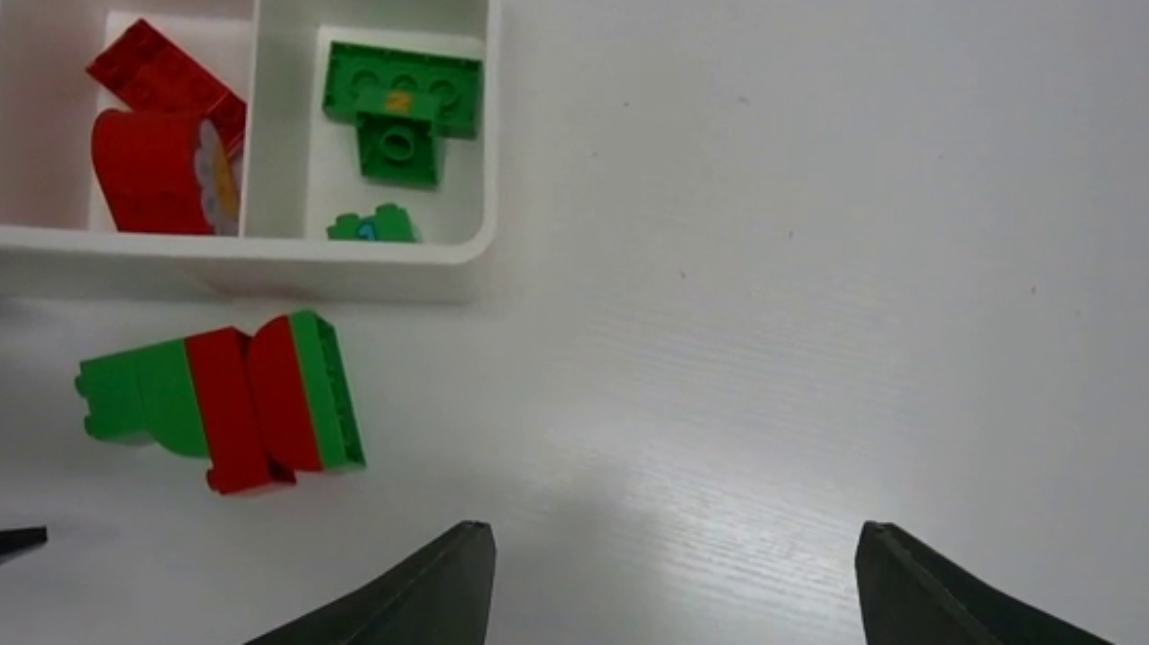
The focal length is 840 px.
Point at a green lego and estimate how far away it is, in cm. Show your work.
Pixel: (398, 144)
Endpoints: (397, 91), (397, 182)
Span in pixels = 182 - 91 = 91 px
True span ≈ 3.7 cm
Distance from the camera = focal length × true span / span in pixels = 840 × 3.7 / 91 = 34.2 cm
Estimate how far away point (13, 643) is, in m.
0.326
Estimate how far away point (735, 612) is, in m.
0.364
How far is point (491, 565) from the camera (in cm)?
15.2
